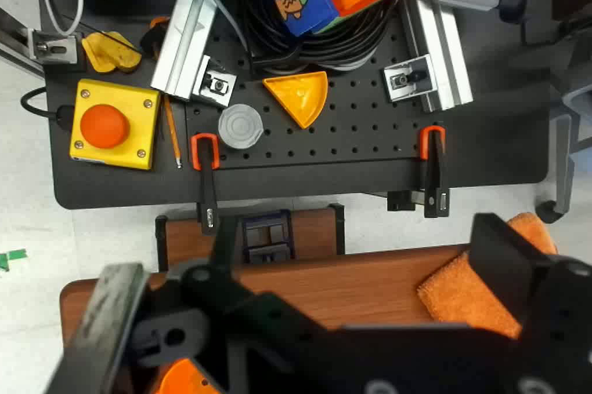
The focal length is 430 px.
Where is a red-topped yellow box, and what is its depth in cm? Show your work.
Location: (118, 121)
Endpoints: (109, 164), (120, 85)
Apparent size = √((120 − 109)² + (164 − 85)²) = 80 px
Real size ≈ 7.5 cm
Distance = focal length × real size / apparent size = 430 × 7.5 / 80 = 40.3 cm
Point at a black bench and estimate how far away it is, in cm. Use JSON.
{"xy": [316, 179], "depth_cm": 50.0}
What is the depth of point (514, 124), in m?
0.531
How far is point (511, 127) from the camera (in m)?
0.531
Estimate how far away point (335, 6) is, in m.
0.371
